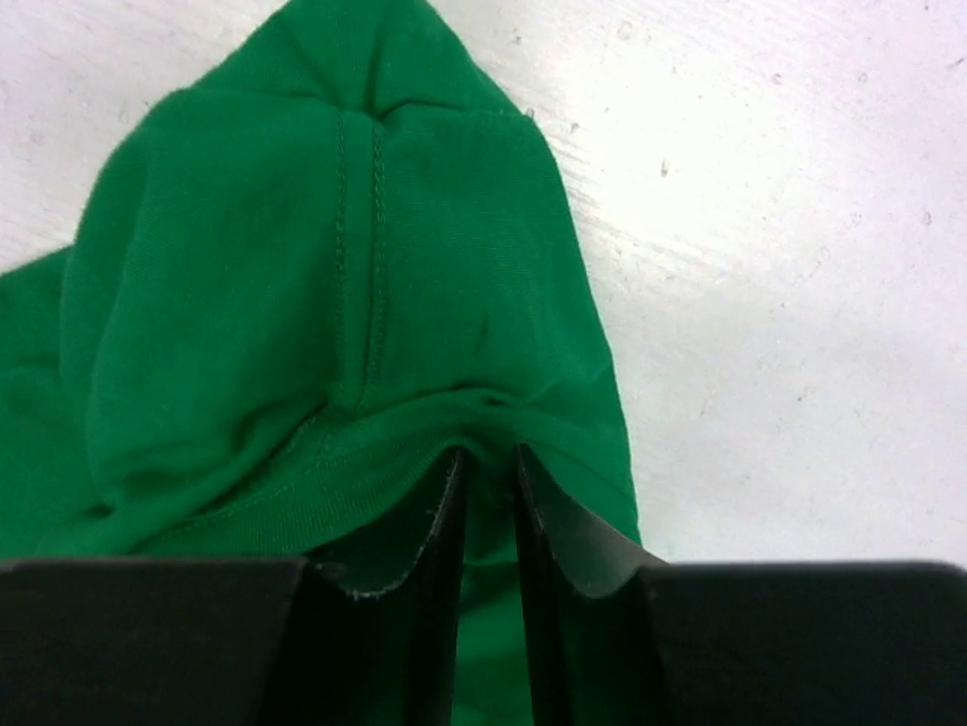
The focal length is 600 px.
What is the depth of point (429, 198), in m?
0.132
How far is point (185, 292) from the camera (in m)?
0.124
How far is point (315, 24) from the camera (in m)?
0.126
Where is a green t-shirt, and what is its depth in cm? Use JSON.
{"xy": [321, 283], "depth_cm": 12.9}
